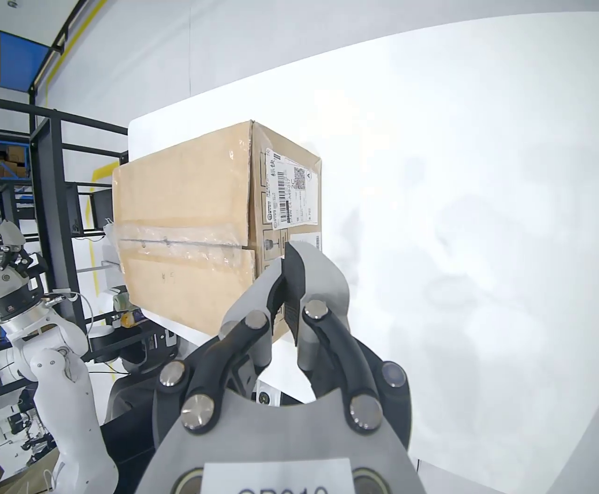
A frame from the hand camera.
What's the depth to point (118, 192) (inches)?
14.2
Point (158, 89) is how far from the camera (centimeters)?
153.9
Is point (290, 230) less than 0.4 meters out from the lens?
Yes
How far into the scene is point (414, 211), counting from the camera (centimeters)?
28.8
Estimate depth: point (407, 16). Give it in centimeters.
73.8
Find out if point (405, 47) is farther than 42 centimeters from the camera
No
